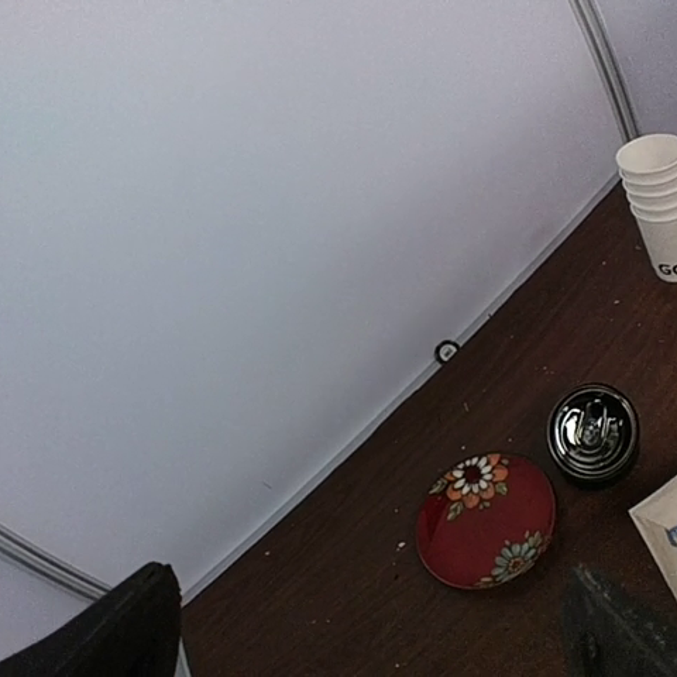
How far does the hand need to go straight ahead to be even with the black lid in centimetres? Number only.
28.0

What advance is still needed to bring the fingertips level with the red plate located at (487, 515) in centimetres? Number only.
29.9

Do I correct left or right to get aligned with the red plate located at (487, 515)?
right

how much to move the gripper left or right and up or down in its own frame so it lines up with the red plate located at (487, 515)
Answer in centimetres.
right 12.4, then down 26.7

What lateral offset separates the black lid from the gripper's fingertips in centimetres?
right 20.8

